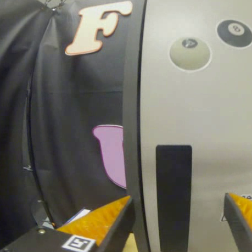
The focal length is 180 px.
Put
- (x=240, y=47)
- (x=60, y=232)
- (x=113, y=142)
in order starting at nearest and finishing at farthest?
1. (x=60, y=232)
2. (x=240, y=47)
3. (x=113, y=142)

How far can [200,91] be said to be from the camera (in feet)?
0.485

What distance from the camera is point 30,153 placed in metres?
0.796

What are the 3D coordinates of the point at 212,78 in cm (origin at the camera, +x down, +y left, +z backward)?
(-5.1, -7.6, -14.4)

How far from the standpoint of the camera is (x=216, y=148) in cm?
14.4

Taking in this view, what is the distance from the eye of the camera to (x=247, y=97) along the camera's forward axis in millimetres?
135

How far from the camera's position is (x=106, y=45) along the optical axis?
0.677 metres

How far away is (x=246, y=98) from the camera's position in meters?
0.136

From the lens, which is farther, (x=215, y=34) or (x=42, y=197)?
(x=42, y=197)

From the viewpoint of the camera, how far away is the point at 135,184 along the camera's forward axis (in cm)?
16.0

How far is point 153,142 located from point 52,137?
724 millimetres

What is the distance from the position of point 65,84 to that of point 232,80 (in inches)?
28.78

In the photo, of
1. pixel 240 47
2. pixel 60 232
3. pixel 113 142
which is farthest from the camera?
pixel 113 142

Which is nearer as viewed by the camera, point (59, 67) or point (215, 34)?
point (215, 34)

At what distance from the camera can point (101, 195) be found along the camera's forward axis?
737 millimetres

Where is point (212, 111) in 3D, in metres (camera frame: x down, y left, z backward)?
(-0.015, -0.076, -0.145)

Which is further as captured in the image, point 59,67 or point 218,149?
point 59,67

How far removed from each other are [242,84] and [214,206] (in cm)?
14.0

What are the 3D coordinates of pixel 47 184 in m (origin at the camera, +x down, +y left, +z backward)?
(0.317, 0.418, -0.800)

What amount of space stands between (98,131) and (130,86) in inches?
22.49

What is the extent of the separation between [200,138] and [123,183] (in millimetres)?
608

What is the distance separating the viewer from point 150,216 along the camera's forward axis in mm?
160

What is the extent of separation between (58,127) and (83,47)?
406 millimetres
